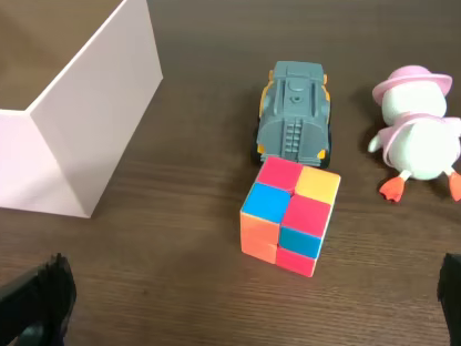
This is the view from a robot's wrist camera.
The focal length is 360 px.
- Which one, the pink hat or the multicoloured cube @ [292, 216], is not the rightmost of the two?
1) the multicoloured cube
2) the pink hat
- 1) the multicoloured cube
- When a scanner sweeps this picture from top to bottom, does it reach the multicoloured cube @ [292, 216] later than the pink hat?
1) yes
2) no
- 1) yes
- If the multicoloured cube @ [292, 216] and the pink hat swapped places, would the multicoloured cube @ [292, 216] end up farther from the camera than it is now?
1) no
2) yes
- 2) yes
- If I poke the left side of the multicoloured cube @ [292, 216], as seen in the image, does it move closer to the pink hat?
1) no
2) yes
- 2) yes
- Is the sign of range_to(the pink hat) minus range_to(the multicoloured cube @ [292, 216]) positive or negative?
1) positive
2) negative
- 1) positive
